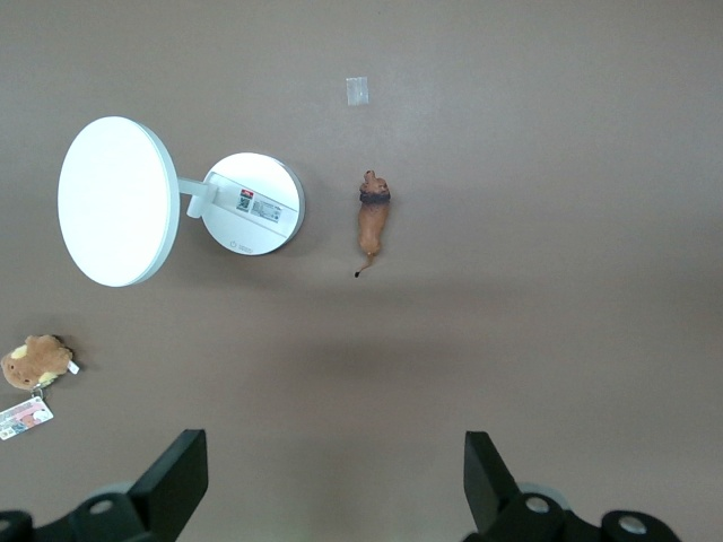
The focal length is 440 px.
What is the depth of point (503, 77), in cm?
49.6
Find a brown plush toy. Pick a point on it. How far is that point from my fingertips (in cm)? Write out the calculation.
Where the fingertips would meet: pixel (337, 441), depth ≈ 16.4 cm
Brown plush toy: pixel (37, 361), depth ≈ 55.8 cm
Ahead = object depth − fingertip depth = 55.8 − 16.4 = 39.4 cm
Right of the fingertips ≈ -41.0 cm
Down from the fingertips ≈ 4.8 cm
Straight-line distance = √(ahead² + right² + down²) = √(39.4² + (-41.0)² + 4.8²) = 57.1 cm
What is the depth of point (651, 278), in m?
0.532
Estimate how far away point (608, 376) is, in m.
0.559
